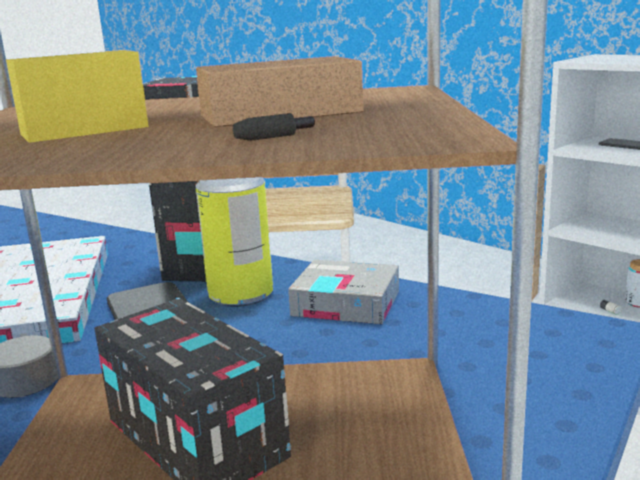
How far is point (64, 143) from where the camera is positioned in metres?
0.331

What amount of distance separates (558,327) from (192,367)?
34.4 cm

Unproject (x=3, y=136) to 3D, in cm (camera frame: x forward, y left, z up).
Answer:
(36.0, 16.7, 5.5)

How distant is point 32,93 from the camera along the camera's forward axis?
33.3cm

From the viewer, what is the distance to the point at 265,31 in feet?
12.430

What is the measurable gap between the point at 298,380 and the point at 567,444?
0.196m

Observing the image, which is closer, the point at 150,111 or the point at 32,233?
the point at 150,111

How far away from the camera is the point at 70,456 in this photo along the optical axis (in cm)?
44.8

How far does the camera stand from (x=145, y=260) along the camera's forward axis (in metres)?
0.809

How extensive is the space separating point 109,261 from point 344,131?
560 mm

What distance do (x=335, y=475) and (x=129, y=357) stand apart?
0.146 meters

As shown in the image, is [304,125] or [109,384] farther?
[109,384]

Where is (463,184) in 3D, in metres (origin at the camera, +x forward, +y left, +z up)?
(3.091, -0.650, 0.251)

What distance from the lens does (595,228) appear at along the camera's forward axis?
6.082ft

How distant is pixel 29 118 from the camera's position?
0.335 metres

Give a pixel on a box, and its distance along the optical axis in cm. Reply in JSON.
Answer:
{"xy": [195, 393], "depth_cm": 37.3}

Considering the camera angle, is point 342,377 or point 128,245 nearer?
point 342,377

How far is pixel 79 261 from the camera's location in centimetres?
74.4
